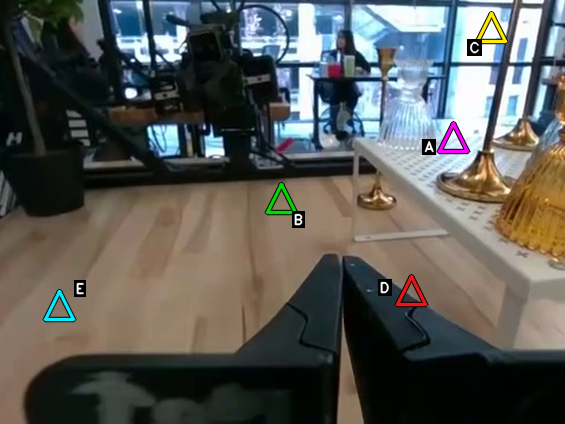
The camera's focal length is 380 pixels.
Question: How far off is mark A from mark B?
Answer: About 30.1 centimeters

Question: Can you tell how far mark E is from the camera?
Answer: About 40.0 centimeters

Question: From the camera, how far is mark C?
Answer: About 330.2 centimeters

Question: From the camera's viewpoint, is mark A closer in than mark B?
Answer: Yep

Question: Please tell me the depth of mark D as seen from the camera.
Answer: About 39.7 centimeters

